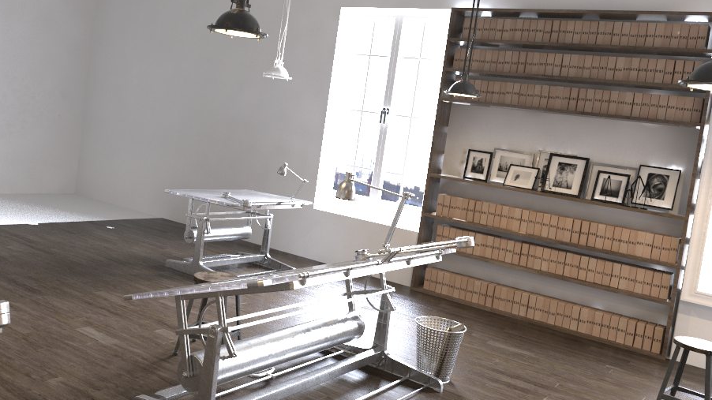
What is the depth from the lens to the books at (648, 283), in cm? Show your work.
Edges: (649, 269), (646, 295)
Actual size across the view ≈ 23.4 cm
Size in the image = √((649 - 646)² + (295 - 269)²) = 26 px
Focal length ≈ 700 px
Depth = focal length × actual size / size in the image = 700 × 23.4 / 26 = 630.0 cm
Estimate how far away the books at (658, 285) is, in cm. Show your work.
Edges: (662, 271), (658, 297)
Actual size across the view ≈ 23.6 cm
Size in the image = √((662 - 658)² + (297 - 271)²) = 26 px
Depth = focal length × actual size / size in the image = 700 × 23.6 / 26 = 635.4 cm
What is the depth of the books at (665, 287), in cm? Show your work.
Edges: (667, 272), (663, 299)
Actual size across the view ≈ 23.9 cm
Size in the image = √((667 - 663)² + (299 - 272)²) = 27 px
Depth = focal length × actual size / size in the image = 700 × 23.9 / 27 = 619.6 cm
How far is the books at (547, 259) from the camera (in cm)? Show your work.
Edges: (551, 248), (547, 271)
Actual size across the view ≈ 22.4 cm
Size in the image = √((551 - 547)² + (271 - 248)²) = 23 px
Depth = focal length × actual size / size in the image = 700 × 22.4 / 23 = 681.7 cm
